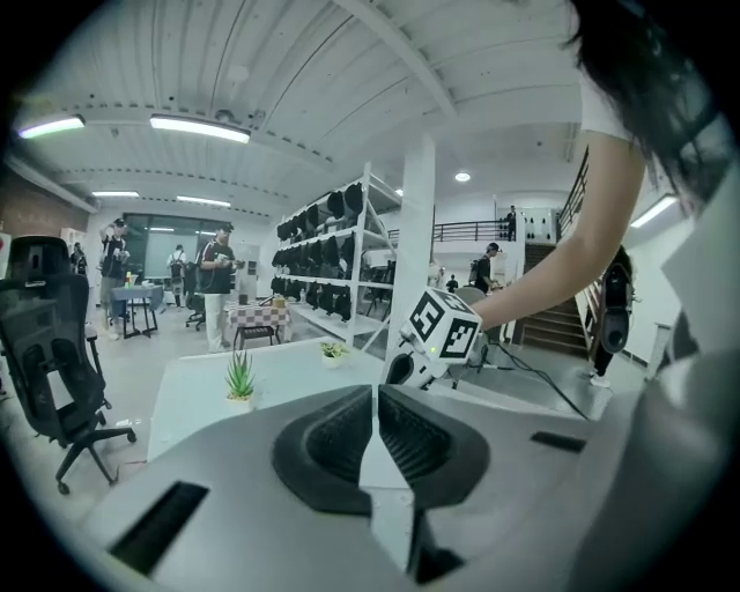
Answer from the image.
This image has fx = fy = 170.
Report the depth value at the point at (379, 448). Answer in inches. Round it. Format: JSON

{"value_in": 10}

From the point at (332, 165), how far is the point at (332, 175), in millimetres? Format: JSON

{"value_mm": 194}

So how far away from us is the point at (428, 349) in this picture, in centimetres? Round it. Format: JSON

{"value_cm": 20}

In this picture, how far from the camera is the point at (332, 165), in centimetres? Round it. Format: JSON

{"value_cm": 238}

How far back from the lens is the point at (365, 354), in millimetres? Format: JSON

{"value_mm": 654}

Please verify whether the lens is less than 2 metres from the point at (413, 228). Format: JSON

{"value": true}

